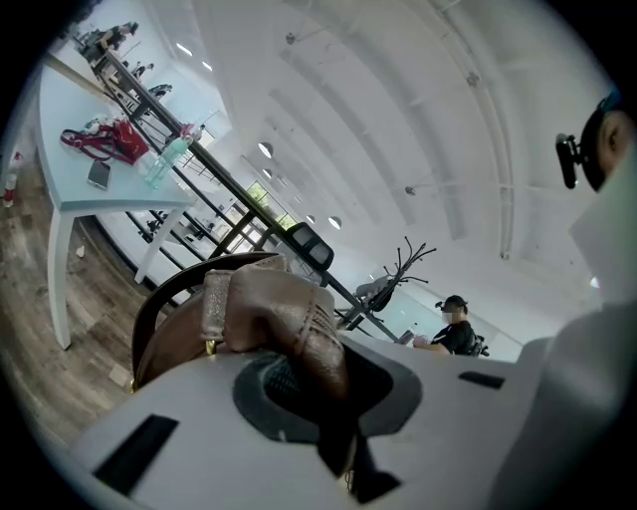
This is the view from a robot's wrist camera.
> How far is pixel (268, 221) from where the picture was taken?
0.98 m
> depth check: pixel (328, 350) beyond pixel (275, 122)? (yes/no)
no
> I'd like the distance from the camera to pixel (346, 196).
4.45 m
